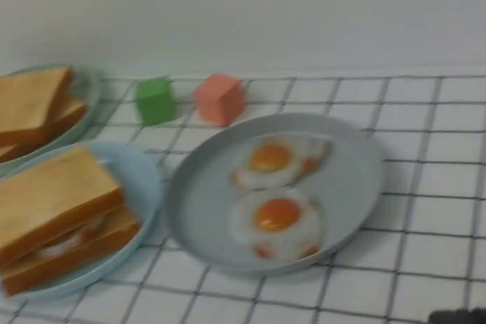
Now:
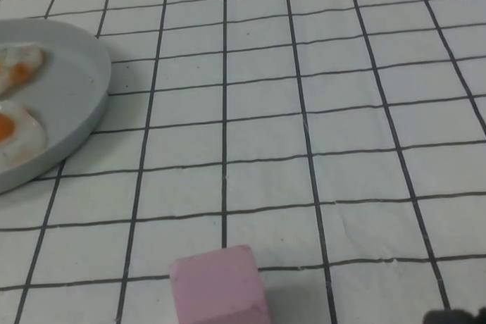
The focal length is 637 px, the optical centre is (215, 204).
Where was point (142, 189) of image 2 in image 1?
[397, 290]
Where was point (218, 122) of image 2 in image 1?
[468, 237]
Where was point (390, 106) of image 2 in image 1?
out of view
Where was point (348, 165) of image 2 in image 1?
out of view
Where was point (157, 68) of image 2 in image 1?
[420, 172]
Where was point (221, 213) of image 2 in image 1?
out of view
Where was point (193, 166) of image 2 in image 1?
[441, 277]
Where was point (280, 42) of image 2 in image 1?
out of view
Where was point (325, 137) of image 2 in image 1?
out of view
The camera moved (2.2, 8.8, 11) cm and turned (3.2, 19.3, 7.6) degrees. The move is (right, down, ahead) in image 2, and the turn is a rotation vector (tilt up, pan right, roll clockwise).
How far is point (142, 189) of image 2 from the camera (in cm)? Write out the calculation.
Same point in image 1: (397, 290)
Lens distortion: small
Without the rotation = (397, 290) rotated by (-3.2, -19.3, -7.6) degrees = (190, 312)
Parallax in y = 312 - 189 = 123 px
Pixels from centre = 312 - 204 = 108 px
Depth = (focal length * move down - pixels from centre * move ahead) / parallax = (637 * 8.8 - 108 * 11) / 123 = (5605.6 - 1188) / 123 = 4417.6 / 123 = 35.9 cm
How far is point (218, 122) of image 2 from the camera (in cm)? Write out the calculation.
Same point in image 1: (468, 237)
Lens distortion: small
Without the rotation = (468, 237) rotated by (-3.2, -19.3, -7.6) degrees = (246, 252)
Parallax in y = 252 - 122 = 130 px
Pixels from centre = 252 - 204 = 48 px
Depth = (focal length * move down - pixels from centre * move ahead) / parallax = (637 * 8.8 - 48 * 11) / 130 = (5605.6 - 528) / 130 = 5077.6 / 130 = 39.1 cm
